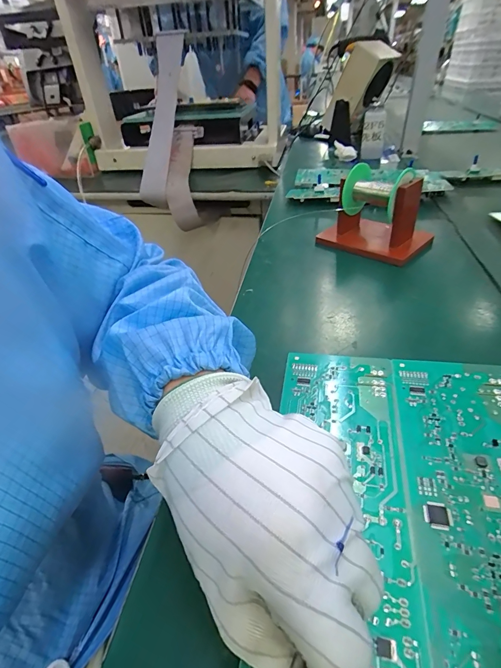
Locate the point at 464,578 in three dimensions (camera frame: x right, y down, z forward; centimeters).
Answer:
(10.7, 12.1, 17.3)

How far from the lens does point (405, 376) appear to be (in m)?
0.265

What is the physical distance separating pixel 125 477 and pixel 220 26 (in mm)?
1329

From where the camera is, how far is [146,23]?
3.650 feet

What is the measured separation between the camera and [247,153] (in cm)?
111.4

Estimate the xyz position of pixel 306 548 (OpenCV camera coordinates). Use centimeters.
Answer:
(2.1, 8.0, 13.0)

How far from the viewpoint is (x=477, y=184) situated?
0.727 m

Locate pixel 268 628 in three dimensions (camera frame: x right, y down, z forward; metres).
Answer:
(0.007, 0.119, 0.140)

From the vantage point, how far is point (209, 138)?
114.7 cm

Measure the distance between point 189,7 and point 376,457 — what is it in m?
1.469

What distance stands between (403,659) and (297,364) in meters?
0.181

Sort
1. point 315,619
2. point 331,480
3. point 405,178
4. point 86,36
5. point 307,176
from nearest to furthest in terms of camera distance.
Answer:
point 315,619 < point 331,480 < point 405,178 < point 307,176 < point 86,36

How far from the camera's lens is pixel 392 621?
16.3cm

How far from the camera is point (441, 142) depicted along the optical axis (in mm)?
1258

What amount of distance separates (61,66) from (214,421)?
164.9 centimetres

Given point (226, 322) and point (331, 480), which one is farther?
point (226, 322)

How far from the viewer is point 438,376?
261 mm

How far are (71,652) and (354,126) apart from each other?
1.362m

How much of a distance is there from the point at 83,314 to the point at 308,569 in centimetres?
21.1

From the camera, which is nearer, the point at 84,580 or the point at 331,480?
the point at 331,480

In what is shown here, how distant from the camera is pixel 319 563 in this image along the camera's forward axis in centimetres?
13.0

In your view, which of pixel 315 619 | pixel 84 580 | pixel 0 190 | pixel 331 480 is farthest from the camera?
pixel 84 580

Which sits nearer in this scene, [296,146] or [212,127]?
[212,127]
